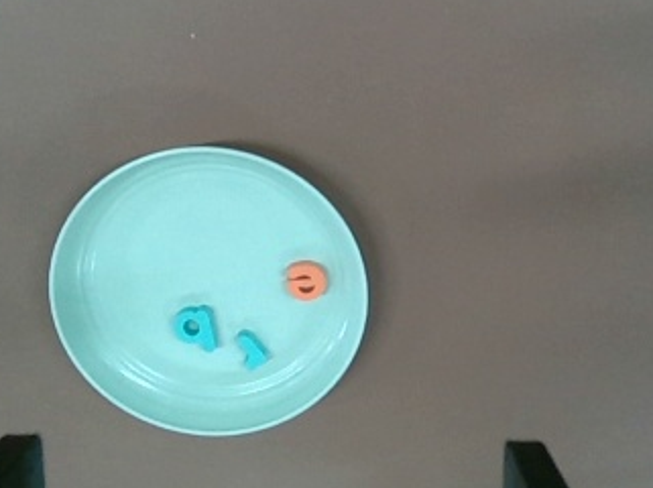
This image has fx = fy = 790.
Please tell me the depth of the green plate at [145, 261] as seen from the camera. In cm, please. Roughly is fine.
The camera is 51 centimeters from the green plate at [145, 261].

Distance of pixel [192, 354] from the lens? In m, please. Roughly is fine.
Approximately 0.53 meters.

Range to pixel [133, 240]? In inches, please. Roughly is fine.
Approximately 20 inches.

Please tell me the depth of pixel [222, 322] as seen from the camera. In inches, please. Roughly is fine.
Looks like 21 inches.

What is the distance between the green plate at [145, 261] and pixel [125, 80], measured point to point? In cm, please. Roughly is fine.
Around 12 centimeters.

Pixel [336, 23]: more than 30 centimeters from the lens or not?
Yes

